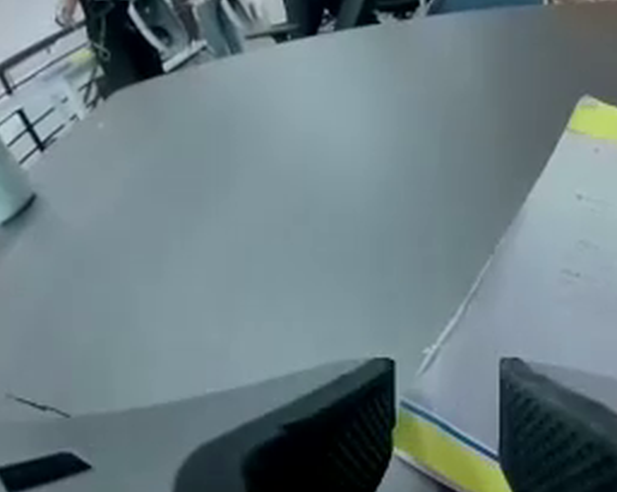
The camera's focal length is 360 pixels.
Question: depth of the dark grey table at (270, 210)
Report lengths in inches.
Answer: Somewhere near 11.1 inches.

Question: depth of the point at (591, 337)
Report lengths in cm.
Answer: Roughly 11.5 centimetres from the viewpoint.

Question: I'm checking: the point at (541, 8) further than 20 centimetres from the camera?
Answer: Yes

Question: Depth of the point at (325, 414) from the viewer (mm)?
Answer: Somewhere near 81 millimetres.

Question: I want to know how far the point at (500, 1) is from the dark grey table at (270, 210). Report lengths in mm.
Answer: Looks like 1017 millimetres.

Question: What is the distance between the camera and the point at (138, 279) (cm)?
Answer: Depth: 28.0 centimetres.

